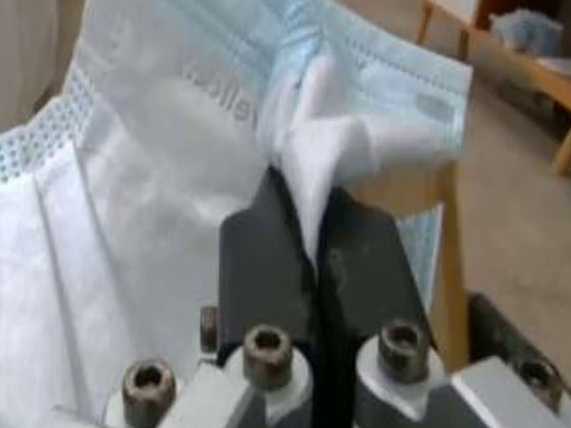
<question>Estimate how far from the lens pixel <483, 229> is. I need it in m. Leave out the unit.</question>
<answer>1.26</answer>
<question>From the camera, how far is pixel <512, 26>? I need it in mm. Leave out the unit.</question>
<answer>1730</answer>
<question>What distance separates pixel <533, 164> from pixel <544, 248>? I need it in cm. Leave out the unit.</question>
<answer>40</answer>
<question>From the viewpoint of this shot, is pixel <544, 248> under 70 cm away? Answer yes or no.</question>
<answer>no</answer>
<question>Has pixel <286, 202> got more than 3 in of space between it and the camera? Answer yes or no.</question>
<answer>yes</answer>
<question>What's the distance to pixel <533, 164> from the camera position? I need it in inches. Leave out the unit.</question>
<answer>63</answer>
